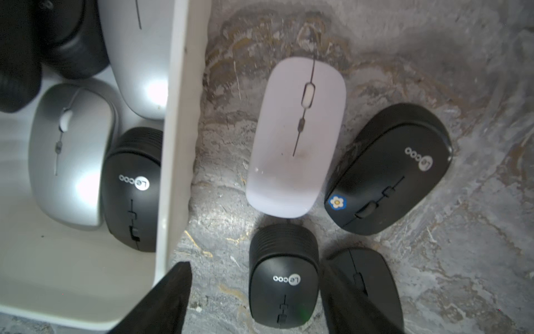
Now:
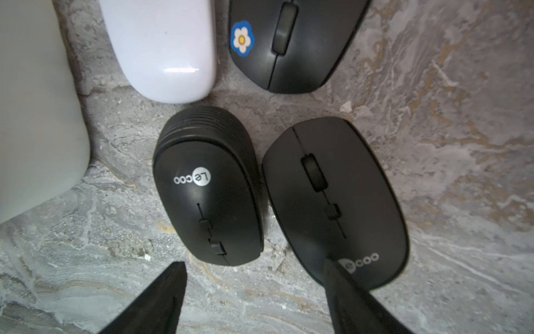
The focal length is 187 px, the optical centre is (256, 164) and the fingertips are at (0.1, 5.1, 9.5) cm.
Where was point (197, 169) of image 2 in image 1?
[293, 275]
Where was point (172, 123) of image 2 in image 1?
[275, 235]
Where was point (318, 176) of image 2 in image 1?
[362, 287]
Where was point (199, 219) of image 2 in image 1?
[281, 303]
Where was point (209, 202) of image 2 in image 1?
[293, 294]
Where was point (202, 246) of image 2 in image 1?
[270, 316]
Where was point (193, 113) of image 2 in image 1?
[290, 231]
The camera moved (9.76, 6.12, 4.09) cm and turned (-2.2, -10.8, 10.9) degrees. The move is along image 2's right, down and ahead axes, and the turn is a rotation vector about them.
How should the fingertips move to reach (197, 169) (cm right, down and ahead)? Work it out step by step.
Same point in image 1: (293, 275)
Lens distortion: small
Corrected for the turn = (293, 275) rotated by (2.2, 10.8, -10.9) degrees = (351, 260)
Parallax in x = 351 − 197 = 154 px
Pixels from centre = 351 − 256 = 95 px
Depth = (focal length × move right − pixels from centre × move ahead) / parallax = (187 × 9.76 − 95 × 4.09) / 154 = (1825.12 − 388.55) / 154 = 1436.57 / 154 = 9.3 cm
Right of the camera = (x − centre x) × depth / focal length = (197 − 256) × 9.3 / 187 = -2.9 cm
Down from the camera = (y − centre y) × depth / focal length = (169 − 164) × 9.3 / 187 = 0.2 cm
From the fingertips = (right, down, depth) − fingertips = (-2.9, 0.2, 9.3) − (0.1, 5.1, 9.5) = (-3.0, -4.9, -0.2) cm
Would the fingertips close on that exact spot? no
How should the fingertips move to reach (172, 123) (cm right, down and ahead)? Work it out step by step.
Same point in image 1: (275, 235)
Lens distortion: small
Corrected for the turn = (275, 235) rotated by (2.2, 10.8, -10.9) degrees = (324, 221)
Parallax in x = 324 − 172 = 152 px
Pixels from centre = 324 − 256 = 68 px
Depth = (focal length × move right − pixels from centre × move ahead) / parallax = (187 × 9.76 − 68 × 4.09) / 152 = (1825.12 − 278.12) / 152 = 1547 / 152 = 10.2 cm
Right of the camera = (x − centre x) × depth / focal length = (172 − 256) × 10.2 / 187 = -4.6 cm
Down from the camera = (y − centre y) × depth / focal length = (123 − 164) × 10.2 / 187 = -2.2 cm
From the fingertips = (right, down, depth) − fingertips = (-4.6, -2.2, 10.2) − (0.1, 5.1, 9.5) = (-4.7, -7.3, 0.7) cm
Would the fingertips close on that exact spot? no
